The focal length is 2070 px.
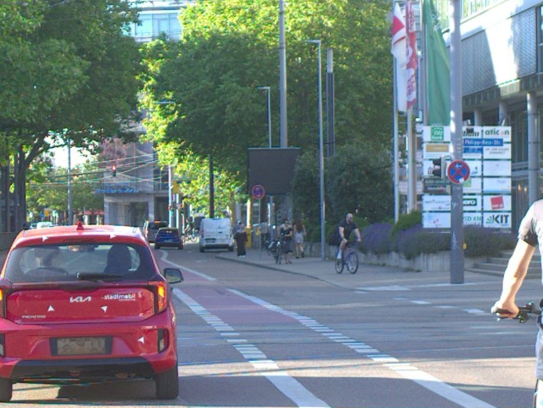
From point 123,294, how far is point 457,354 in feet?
20.3

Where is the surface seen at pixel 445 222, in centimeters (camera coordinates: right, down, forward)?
(500, 54, 5987)

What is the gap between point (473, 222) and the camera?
51.8 m

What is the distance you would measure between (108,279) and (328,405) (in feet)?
6.73

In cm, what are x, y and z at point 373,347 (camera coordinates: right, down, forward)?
(113, 158, 2312)

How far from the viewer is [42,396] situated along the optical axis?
17.1 meters

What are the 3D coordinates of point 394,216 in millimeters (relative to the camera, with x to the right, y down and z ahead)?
(4189, 429, 71248)

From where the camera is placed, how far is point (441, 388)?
17930 millimetres

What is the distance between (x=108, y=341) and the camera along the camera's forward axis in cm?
1653

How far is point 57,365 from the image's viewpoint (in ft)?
53.9

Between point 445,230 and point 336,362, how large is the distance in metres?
38.7

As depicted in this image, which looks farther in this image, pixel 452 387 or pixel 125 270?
pixel 452 387

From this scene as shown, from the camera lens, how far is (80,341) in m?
16.5

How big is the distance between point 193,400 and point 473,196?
1406 inches

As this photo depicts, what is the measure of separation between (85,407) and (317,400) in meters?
1.90

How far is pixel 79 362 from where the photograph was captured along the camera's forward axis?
1646 cm

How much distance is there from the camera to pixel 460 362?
20.9 meters

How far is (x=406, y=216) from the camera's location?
68.0m

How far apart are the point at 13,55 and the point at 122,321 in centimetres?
4091
